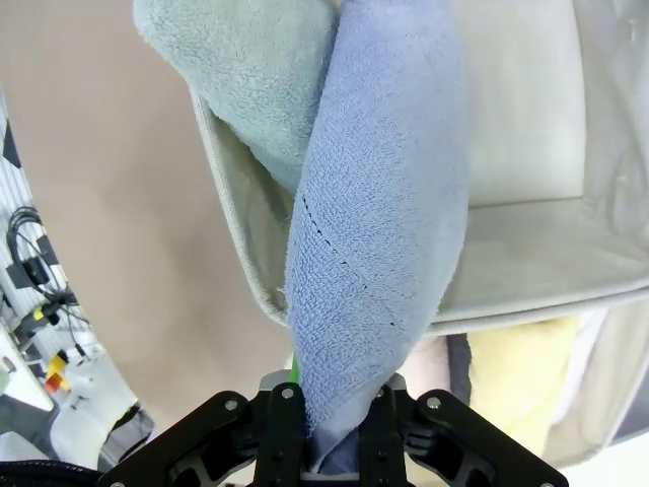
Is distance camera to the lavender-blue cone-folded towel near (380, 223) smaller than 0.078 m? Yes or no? No.
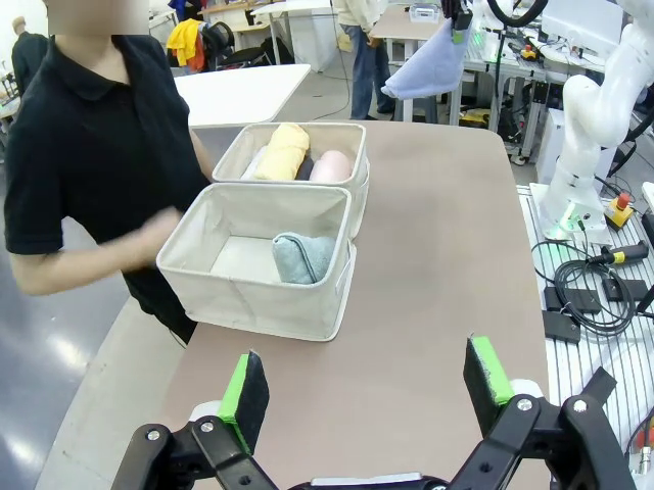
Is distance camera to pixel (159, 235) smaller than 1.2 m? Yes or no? Yes.
